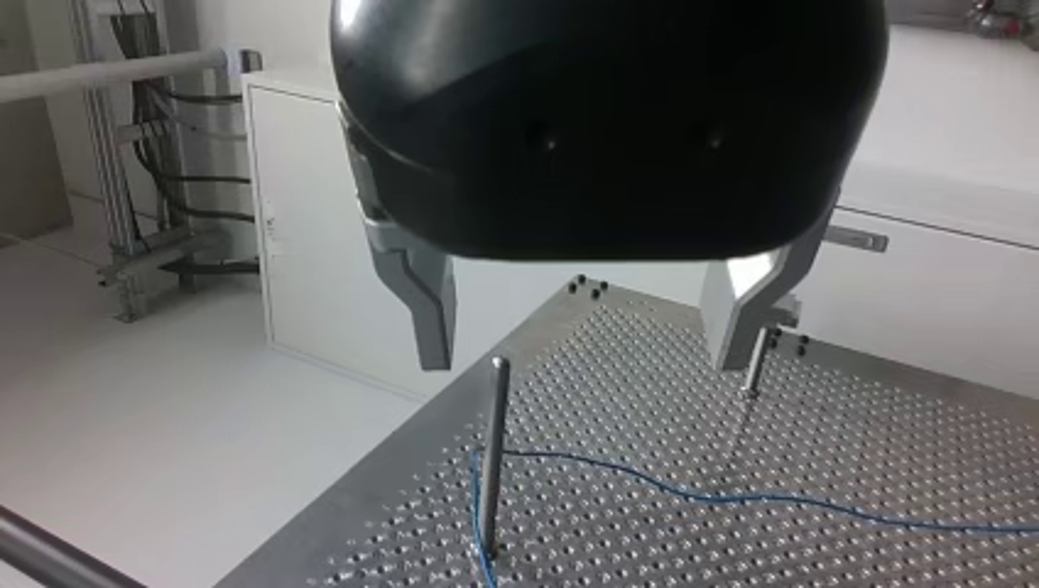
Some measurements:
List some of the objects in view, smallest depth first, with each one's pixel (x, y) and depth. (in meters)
1. metal rod: [501, 366]; 0.442 m
2. metal rod: [753, 378]; 0.722 m
3. white cabinet: [949, 297]; 1.178 m
4. white pipe: [18, 86]; 1.516 m
5. metal rod: [101, 116]; 1.820 m
6. white cabinet: [324, 297]; 1.823 m
7. metal rod: [126, 133]; 1.898 m
8. metal rod: [172, 150]; 2.038 m
9. metal rod: [170, 253]; 2.074 m
10. black cable: [180, 268]; 2.151 m

